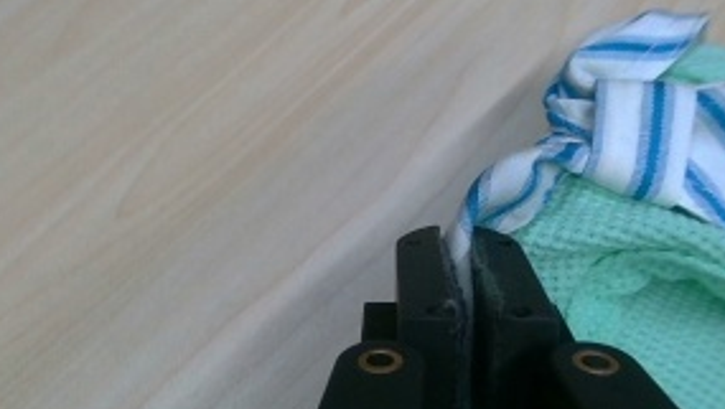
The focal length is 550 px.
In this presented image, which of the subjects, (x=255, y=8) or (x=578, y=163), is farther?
(x=255, y=8)

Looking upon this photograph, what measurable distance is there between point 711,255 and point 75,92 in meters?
0.197

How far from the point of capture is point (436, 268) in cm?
9.1

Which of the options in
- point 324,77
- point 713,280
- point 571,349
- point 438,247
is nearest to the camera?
point 571,349

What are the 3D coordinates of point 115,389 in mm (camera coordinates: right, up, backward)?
(-66, -50, -151)

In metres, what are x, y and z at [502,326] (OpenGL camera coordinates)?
(0.019, -0.017, -0.074)

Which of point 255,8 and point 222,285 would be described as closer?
point 222,285

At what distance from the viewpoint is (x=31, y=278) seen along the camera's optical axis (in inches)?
6.63

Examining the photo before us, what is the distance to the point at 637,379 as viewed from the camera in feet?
0.210

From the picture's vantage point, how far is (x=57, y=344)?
0.159 m

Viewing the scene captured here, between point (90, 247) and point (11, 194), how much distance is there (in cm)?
3.5

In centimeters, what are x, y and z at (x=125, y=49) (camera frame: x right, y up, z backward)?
(-8.2, 5.3, -20.2)

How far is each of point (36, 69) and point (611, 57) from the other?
0.187 meters

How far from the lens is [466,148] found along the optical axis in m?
0.170

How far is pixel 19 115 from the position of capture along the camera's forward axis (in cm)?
19.4

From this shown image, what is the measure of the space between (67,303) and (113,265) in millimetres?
16

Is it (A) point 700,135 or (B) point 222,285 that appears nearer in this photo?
(A) point 700,135

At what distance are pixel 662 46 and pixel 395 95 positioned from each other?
0.080m

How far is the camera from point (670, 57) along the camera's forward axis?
0.131 m

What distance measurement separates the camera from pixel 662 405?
0.193ft

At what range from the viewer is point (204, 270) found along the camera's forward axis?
0.535ft

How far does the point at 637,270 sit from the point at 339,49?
0.390 feet

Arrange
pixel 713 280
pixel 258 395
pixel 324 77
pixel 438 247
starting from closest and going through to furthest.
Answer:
pixel 438 247
pixel 713 280
pixel 258 395
pixel 324 77
